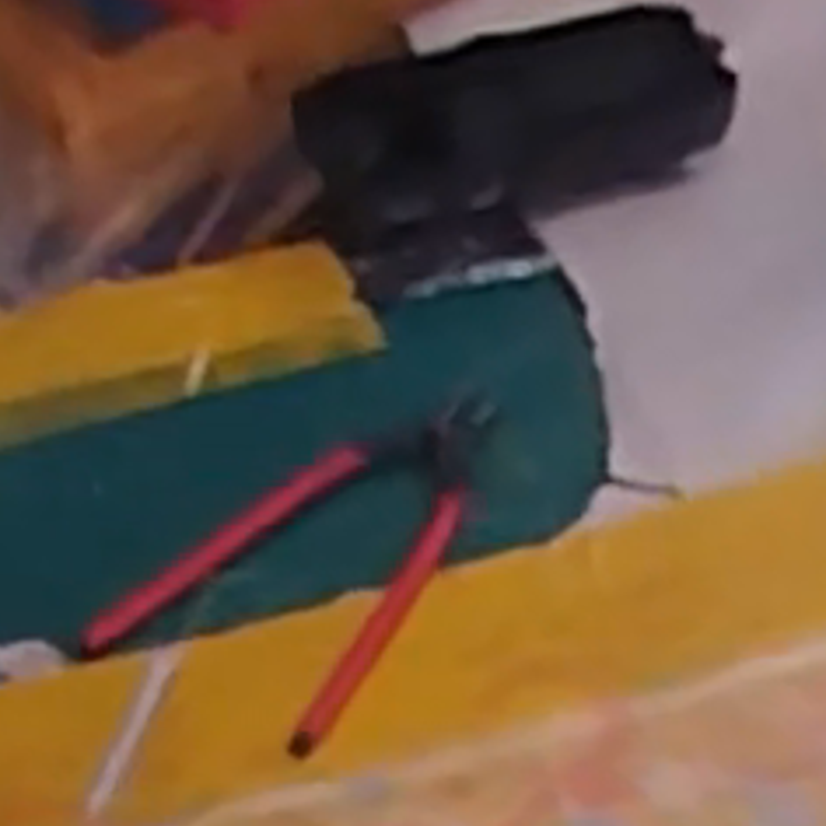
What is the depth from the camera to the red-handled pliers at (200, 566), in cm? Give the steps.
Opposite edges: (68, 659), (485, 415)
Real span across the line of sight ≈ 11.0 cm
Span in pixels = √((485 − 68)² + (659 − 415)²) = 483 px
Focal length ≈ 2280 px
Depth = focal length × real span ÷ span in pixels = 2280 × 11.0 ÷ 483 = 51.9 cm
